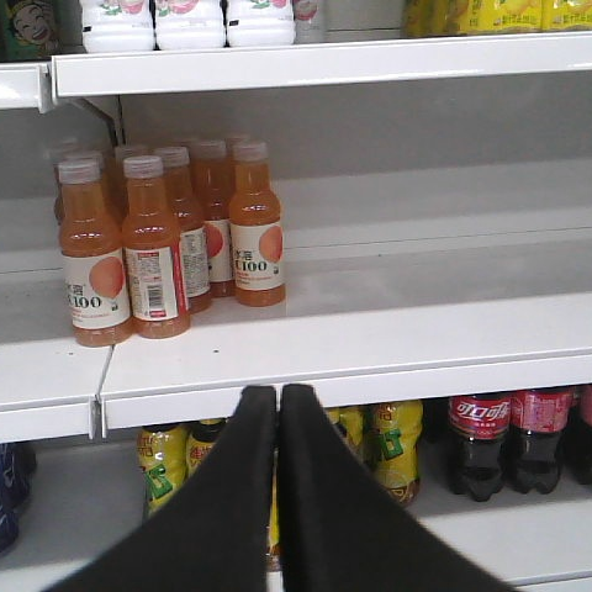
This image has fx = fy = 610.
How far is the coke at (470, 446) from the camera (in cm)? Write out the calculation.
True span ≈ 6.3 cm
Endpoints: (452, 446), (501, 447)
Span in the image = sqrt((501 - 452)^2 + (447 - 446)^2) = 49 px
Depth = focal length * true span / span in the image = 610 * 6.3 / 49 = 78.4 cm
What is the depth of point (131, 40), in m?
0.548
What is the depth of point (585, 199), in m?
0.937
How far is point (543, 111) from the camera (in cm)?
88.2
